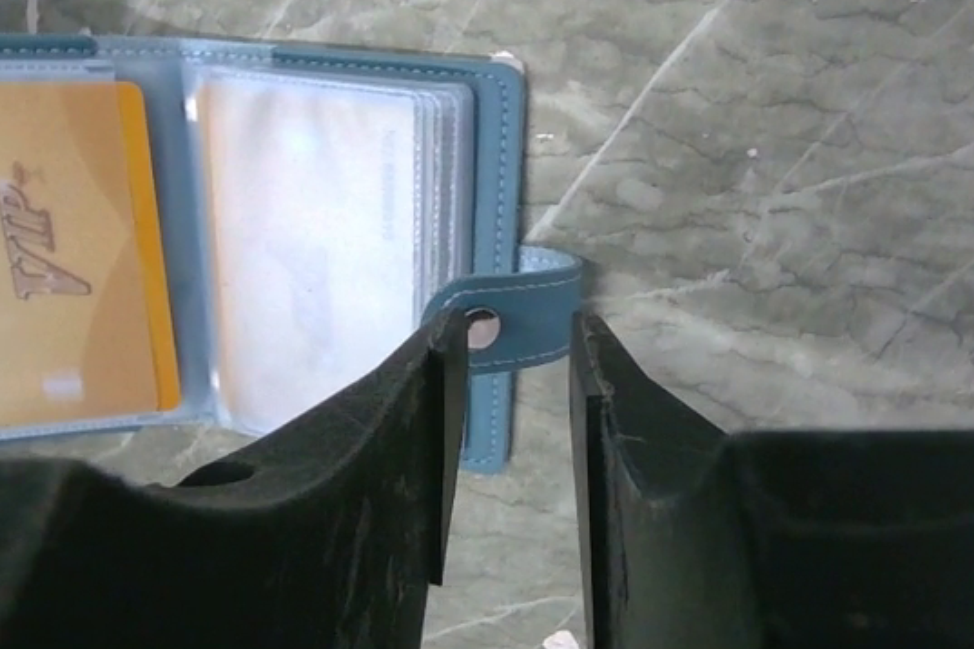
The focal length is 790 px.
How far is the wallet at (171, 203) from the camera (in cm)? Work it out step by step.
Actual size ≈ 9.8 cm
Opposite edges: (165, 422), (177, 38)
Size in pixels = √((177 - 165)² + (422 - 38)²) = 384 px
Depth = focal length · actual size / size in pixels = 790 · 9.8 / 384 = 20.2 cm
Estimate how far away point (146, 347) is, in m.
0.19
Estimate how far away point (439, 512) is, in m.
0.12
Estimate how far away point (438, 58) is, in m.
0.17
